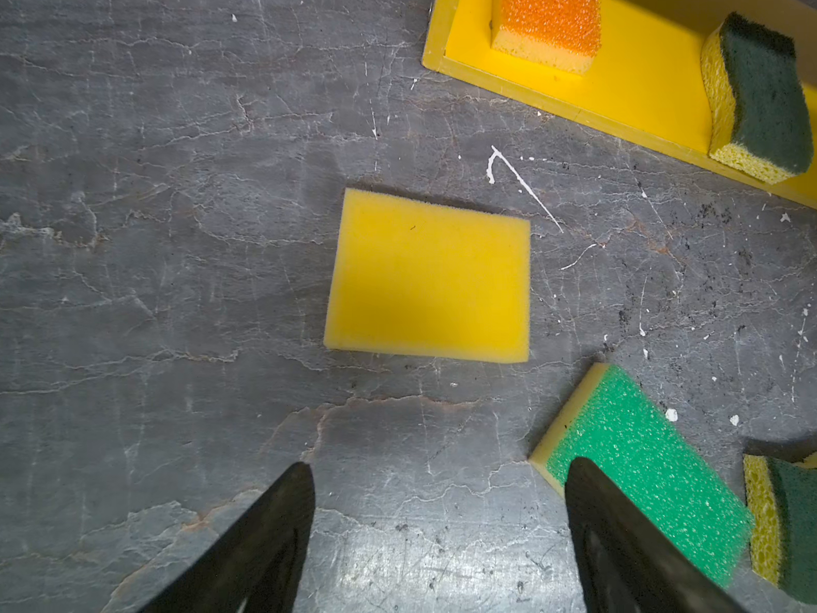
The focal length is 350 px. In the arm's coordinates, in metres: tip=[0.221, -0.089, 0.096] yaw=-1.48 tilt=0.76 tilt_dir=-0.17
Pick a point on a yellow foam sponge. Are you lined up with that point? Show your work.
Yellow foam sponge: at (430, 273)
Going straight down, the gripper lands at: (396, 442)
Offset right in the image: about 0.010 m
Offset up in the image: about 0.074 m
Image right, in the arm's axes = (cos(yaw), sin(yaw)) = (cos(-1.48), sin(-1.48)) = (0.091, -0.996)
Image up, in the arm's axes = (-sin(yaw), cos(yaw)) = (0.996, 0.091)
Move = offset right * image right + offset up * image up = 0.010 * (0.091, -0.996) + 0.074 * (0.996, 0.091) = (0.075, -0.003) m
Goal = tip + move = (0.221, -0.089) + (0.075, -0.003) = (0.296, -0.092) m
Distance to move = sqrt(0.075^2 + (-0.003)^2) = 0.075 m
Lined up (within 0.02 m)? 0.075 >= 0.02, so no
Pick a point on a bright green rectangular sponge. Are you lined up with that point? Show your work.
Bright green rectangular sponge: at (609, 426)
Going straight down, the gripper lands at: (396, 442)
Offset right in the image: about 0.111 m
Offset up in the image: about 0.005 m
Image right, in the arm's axes = (cos(yaw), sin(yaw)) = (cos(-1.48), sin(-1.48)) = (0.091, -0.996)
Image up, in the arm's axes = (-sin(yaw), cos(yaw)) = (0.996, 0.091)
Move = offset right * image right + offset up * image up = 0.111 * (0.091, -0.996) + 0.005 * (0.996, 0.091) = (0.015, -0.110) m
Goal = tip + move = (0.221, -0.089) + (0.015, -0.110) = (0.236, -0.199) m
Distance to move = sqrt(0.015^2 + (-0.110)^2) = 0.111 m
Lined up (within 0.02 m)? 0.111 >= 0.02, so no
